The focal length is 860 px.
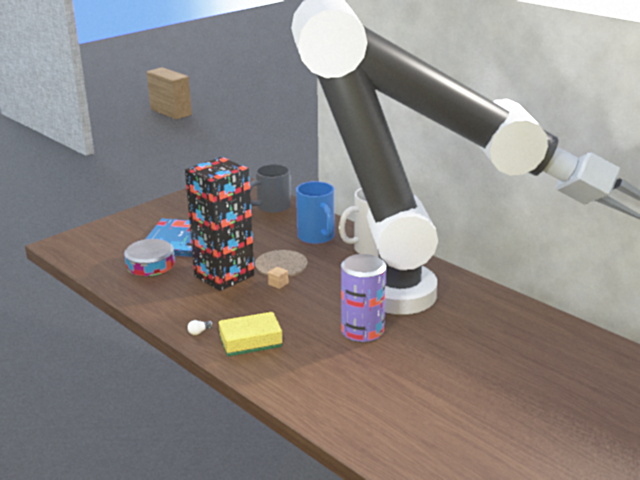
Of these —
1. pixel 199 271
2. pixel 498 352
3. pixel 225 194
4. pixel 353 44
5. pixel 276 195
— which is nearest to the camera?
pixel 353 44

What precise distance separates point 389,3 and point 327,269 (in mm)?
622

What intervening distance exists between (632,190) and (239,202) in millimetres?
631

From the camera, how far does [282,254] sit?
1.56 meters

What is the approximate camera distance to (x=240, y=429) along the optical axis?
7.800 ft

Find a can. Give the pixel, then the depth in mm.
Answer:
(363,297), 1273 mm

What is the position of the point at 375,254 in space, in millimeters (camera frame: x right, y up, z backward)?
(100, -26, -1553)

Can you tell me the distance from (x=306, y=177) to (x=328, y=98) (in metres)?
2.68

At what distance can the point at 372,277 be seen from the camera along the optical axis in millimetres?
1260

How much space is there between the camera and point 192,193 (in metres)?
1.41

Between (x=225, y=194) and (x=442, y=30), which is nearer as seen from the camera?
(x=225, y=194)

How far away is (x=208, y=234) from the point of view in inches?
55.87

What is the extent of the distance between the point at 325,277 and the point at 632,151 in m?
0.58

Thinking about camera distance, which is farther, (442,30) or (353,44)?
(442,30)

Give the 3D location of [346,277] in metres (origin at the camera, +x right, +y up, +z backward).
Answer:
(0.039, -0.055, -1.272)

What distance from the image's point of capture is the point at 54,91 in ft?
13.76

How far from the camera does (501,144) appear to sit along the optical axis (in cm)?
135.5

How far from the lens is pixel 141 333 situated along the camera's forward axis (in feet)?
4.51
